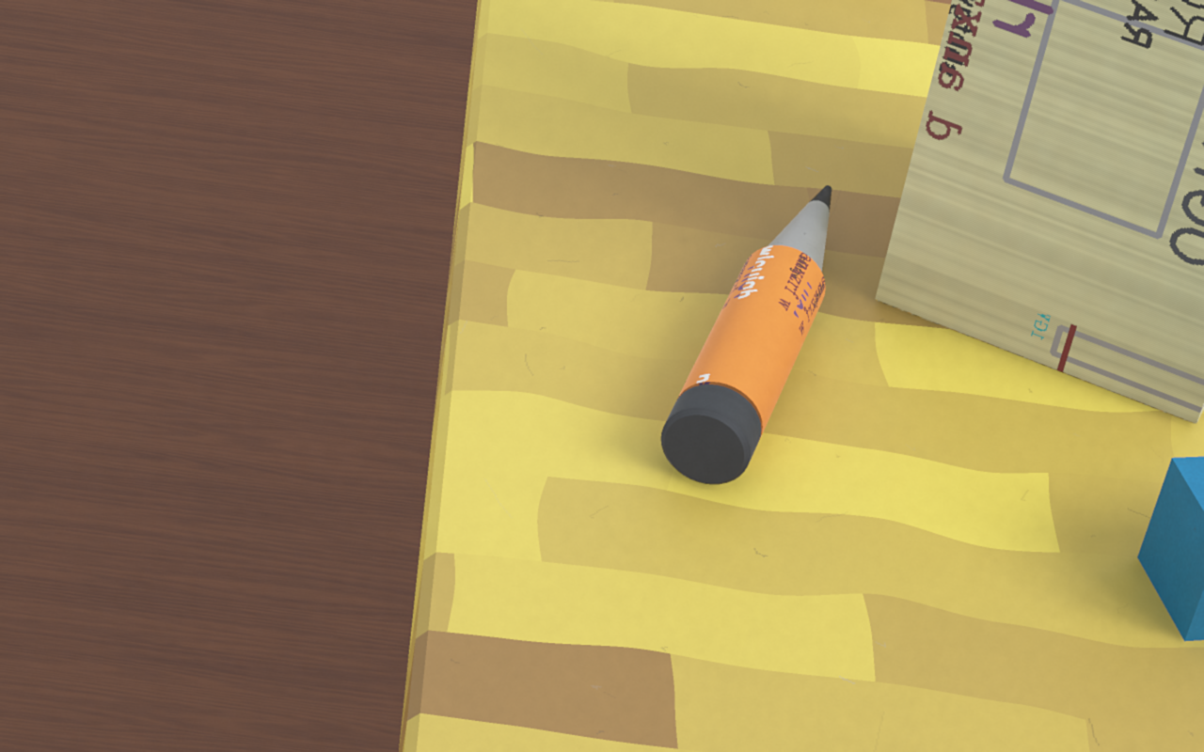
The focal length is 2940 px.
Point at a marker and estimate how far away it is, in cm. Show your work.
Pixel: (750, 352)
Edge pixels: (721, 313), (799, 352)
Size in the image = sqrt((799 - 721)**2 + (352 - 313)**2) = 87 px
Actual size ~ 1.7 cm
Depth = focal length * actual size / size in the image = 2940 * 1.7 / 87 = 57.4 cm
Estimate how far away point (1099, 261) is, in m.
0.587
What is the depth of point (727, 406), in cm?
55.0
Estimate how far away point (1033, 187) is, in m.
0.585
